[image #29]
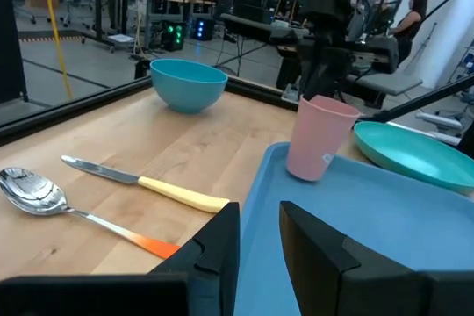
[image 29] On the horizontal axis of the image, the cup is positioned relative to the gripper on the right.
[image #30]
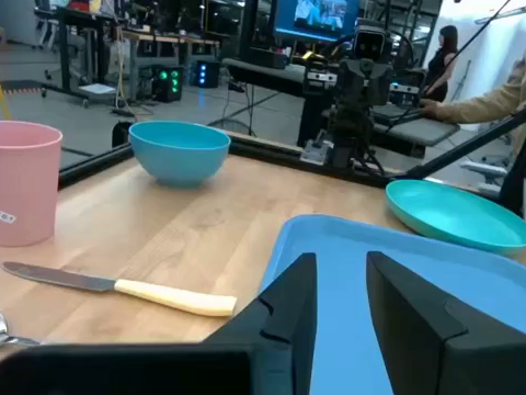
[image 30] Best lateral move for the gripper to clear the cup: right.
